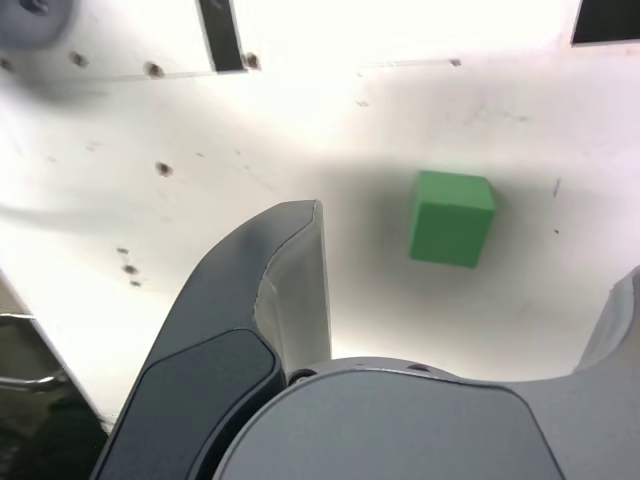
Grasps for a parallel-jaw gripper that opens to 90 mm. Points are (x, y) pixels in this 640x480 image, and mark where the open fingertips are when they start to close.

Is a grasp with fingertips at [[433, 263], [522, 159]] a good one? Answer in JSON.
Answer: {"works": true}

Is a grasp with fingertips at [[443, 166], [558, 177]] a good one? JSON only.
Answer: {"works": false, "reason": "finger_hits_object"}

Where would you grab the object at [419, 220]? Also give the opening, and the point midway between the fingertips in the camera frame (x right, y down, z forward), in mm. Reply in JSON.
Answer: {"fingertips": [[394, 201], [497, 216]], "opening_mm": 62, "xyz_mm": [78, -20, 238]}

